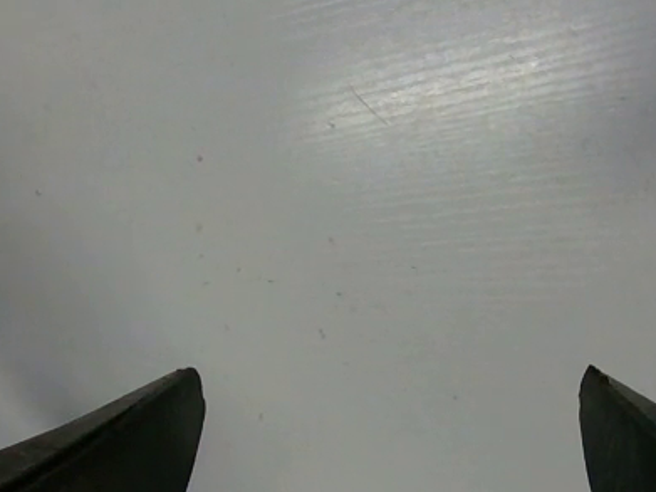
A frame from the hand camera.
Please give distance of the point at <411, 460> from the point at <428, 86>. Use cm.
~22.8cm.

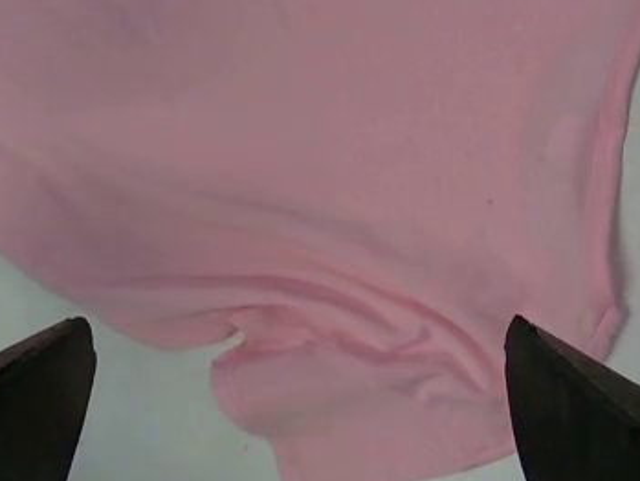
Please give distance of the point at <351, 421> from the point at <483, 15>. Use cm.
~26.7cm.

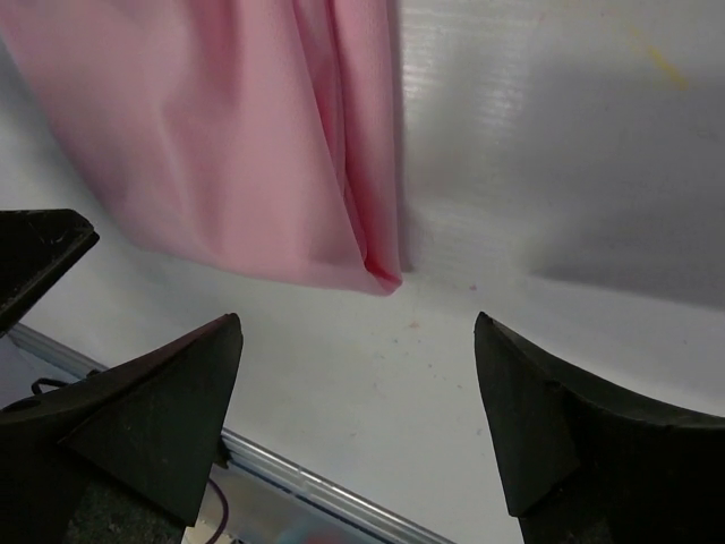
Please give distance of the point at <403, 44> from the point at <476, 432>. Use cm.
~19.4cm.

